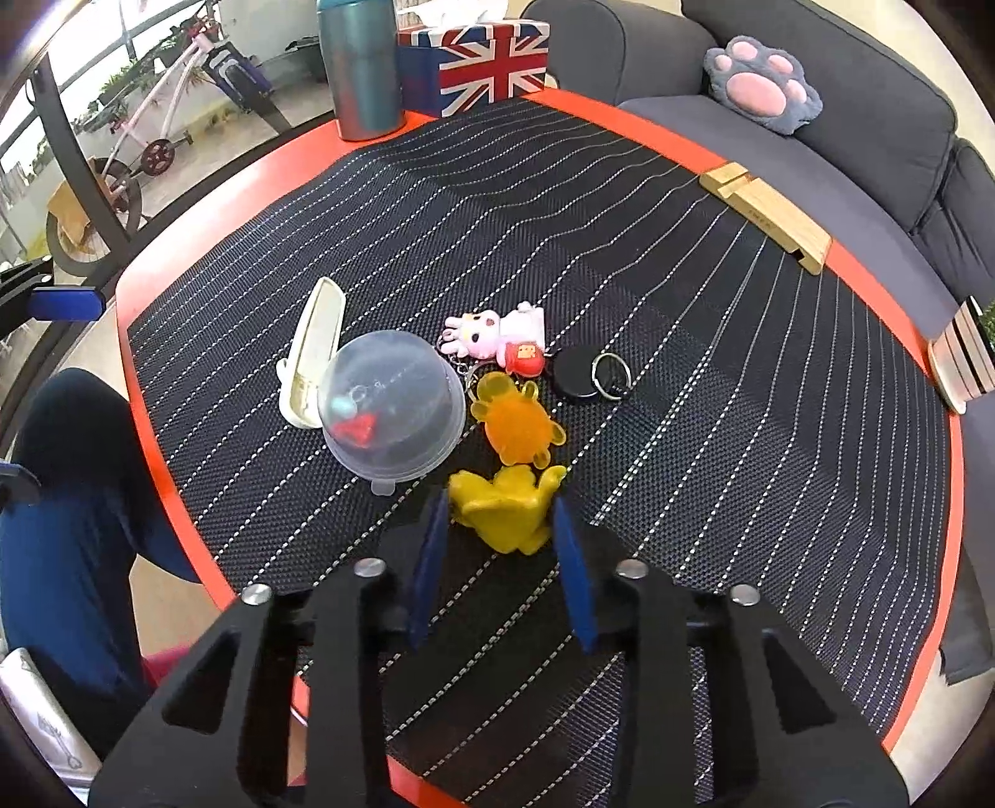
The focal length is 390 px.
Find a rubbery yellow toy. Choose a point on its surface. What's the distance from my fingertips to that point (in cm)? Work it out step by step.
Where the fingertips would meet: pixel (500, 509), depth ~ 12.9 cm
Rubbery yellow toy: pixel (505, 511), depth ~ 11.8 cm
Ahead = object depth - fingertip depth = 11.8 - 12.9 = -1.1 cm
Right of the fingertips ~ 0.1 cm
Down from the fingertips ~ -0.2 cm
Distance = sqrt(ahead**2 + right**2 + down**2) = sqrt((-1.1)**2 + 0.1**2 + (-0.2)**2) = 1.1 cm
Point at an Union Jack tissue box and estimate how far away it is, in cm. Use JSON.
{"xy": [447, 77], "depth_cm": 25.8}
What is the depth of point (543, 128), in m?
0.285
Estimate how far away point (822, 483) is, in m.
0.143
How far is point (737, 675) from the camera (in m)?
0.045
